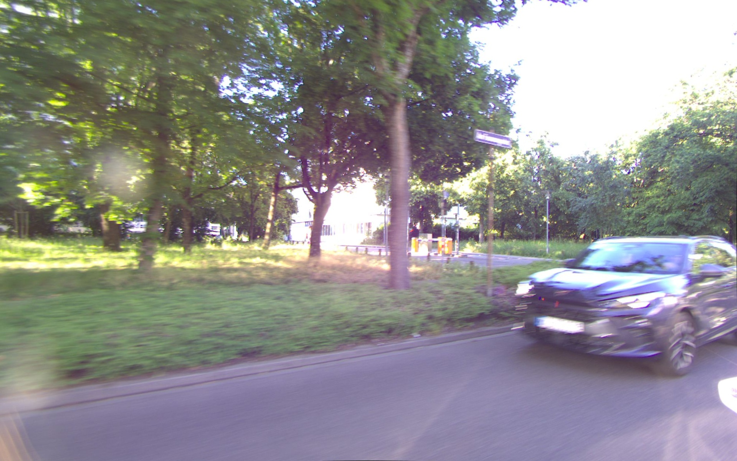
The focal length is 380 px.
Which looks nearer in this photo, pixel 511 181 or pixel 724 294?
pixel 724 294

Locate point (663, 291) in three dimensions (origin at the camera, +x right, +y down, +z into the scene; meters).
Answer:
(3.49, 0.66, 4.51)

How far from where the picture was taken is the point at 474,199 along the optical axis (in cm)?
3262

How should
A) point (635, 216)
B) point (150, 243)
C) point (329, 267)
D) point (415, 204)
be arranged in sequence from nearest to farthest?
point (150, 243) → point (329, 267) → point (635, 216) → point (415, 204)

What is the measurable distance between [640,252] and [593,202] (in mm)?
20799

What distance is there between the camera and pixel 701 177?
2589 centimetres

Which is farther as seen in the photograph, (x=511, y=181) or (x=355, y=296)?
(x=511, y=181)

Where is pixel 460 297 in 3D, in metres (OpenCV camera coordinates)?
(1.53, 1.07, 6.52)

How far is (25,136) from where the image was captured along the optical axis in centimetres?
686

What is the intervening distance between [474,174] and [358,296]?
28829 mm

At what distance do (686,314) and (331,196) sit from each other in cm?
1197

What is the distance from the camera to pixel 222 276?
33.7ft

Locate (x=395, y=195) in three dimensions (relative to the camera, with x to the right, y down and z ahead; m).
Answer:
(0.45, -0.68, 7.07)

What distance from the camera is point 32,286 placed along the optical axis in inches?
341

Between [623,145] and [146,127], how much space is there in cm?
3409

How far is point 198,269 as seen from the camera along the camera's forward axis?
1098cm

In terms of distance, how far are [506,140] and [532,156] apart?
33.3 meters

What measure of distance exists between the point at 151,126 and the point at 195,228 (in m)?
31.1

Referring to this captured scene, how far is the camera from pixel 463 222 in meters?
49.4

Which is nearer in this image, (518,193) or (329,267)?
(329,267)

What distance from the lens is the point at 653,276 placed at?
4.66m

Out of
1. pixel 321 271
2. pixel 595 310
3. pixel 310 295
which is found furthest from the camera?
pixel 321 271

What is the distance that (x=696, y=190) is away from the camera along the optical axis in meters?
26.6
